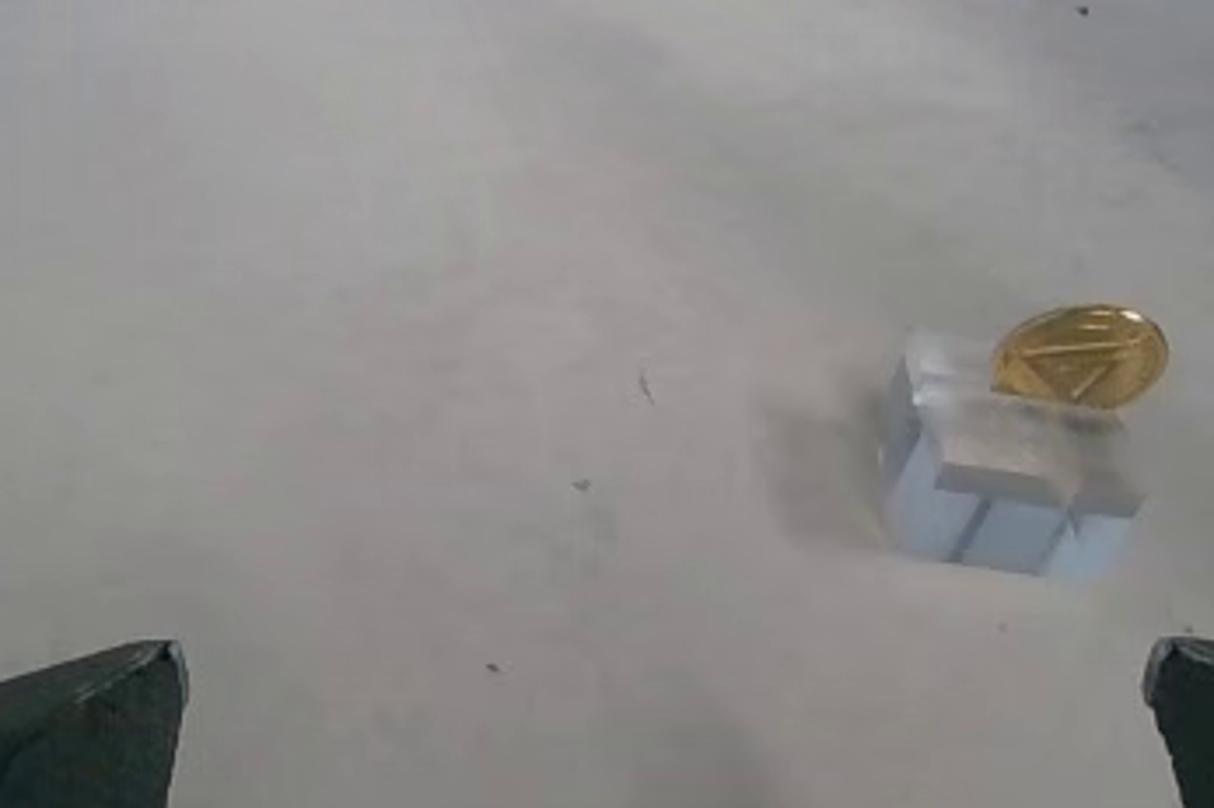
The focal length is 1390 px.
The object referred to as the gold coin at (1089,358) is roughly two centimetres long.
Measured from the camera, the gold coin at (1089,358) is nineteen centimetres away.
